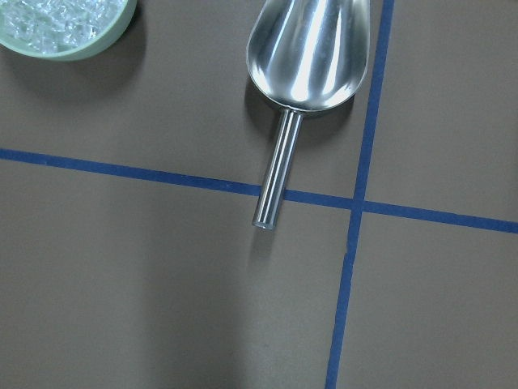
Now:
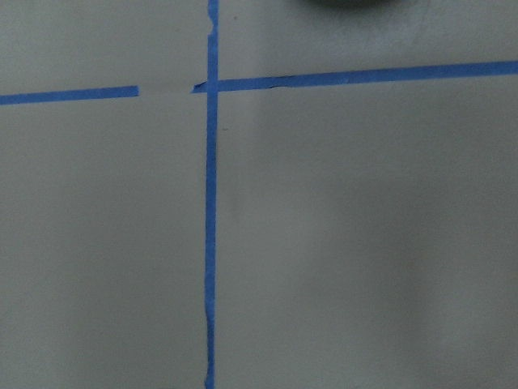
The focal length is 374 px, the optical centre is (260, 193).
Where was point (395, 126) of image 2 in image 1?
[77, 209]
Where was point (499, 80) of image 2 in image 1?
[157, 186]
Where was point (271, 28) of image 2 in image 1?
out of view
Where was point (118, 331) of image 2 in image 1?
out of view
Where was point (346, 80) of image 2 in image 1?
[43, 162]
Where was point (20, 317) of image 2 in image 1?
out of view
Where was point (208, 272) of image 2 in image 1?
out of view
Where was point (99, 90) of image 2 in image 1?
out of view
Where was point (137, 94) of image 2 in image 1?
out of view
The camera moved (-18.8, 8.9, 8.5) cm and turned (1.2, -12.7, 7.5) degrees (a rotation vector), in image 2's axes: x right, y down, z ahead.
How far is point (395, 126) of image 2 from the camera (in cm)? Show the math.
Same point in image 1: (77, 209)
Lens distortion: small
Corrected for the turn = (77, 209) rotated by (-1.2, 12.7, -7.5) degrees = (174, 232)
Shift in x = 174 − 395 = -221 px
Pixels from centre = 174 − 260 = -86 px
Depth = (focal length × move right − pixels from centre × move ahead) ÷ shift = (374 × (-18.8) − (-86) × 8.5) ÷ (-221) = (-7031.2 − (-731)) ÷ (-221) = -6300.2 ÷ (-221) = 28.5 cm
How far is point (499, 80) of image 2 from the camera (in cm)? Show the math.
Same point in image 1: (157, 186)
Lens distortion: small
Corrected for the turn = (157, 186) rotated by (-1.2, 12.7, -7.5) degrees = (243, 202)
Shift in x = 243 − 499 = -256 px
Pixels from centre = 243 − 260 = -17 px
Depth = (focal length × move right − pixels from centre × move ahead) ÷ shift = (374 × (-18.8) − (-17) × 8.5) ÷ (-256) = (-7031.2 − (-144.5)) ÷ (-256) = -6886.7 ÷ (-256) = 26.9 cm
